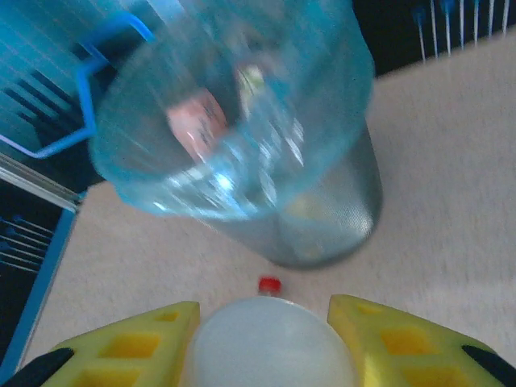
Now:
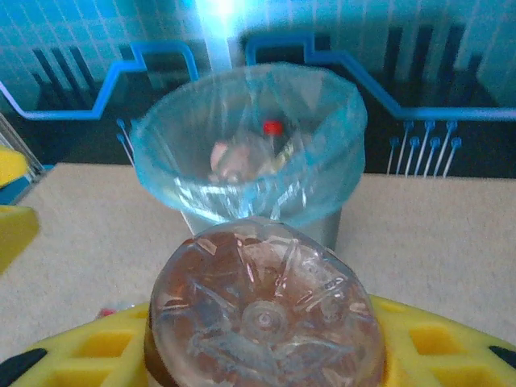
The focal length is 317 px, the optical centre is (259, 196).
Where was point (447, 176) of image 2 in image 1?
[509, 26]
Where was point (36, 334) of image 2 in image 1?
hidden
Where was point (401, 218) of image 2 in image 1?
[457, 110]
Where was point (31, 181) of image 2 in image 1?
[75, 212]
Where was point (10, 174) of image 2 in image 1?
moved
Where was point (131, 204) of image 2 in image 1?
hidden
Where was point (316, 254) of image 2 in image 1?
moved
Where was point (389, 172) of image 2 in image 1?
[425, 57]
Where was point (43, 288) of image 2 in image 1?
[111, 311]
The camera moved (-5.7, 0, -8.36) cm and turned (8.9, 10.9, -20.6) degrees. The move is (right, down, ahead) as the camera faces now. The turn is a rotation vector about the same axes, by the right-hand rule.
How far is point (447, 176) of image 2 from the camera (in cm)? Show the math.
In image 1: (509, 26)
Lens distortion: small
Without the rotation = (509, 26) rotated by (-8.9, -10.9, 20.6) degrees = (443, 171)
Parallax in y = 171 − 176 = -5 px, too small to triangulate
Depth ≈ 64.3 cm
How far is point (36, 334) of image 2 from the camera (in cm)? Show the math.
In image 1: hidden, so can't triangulate
Depth ≈ 50.9 cm
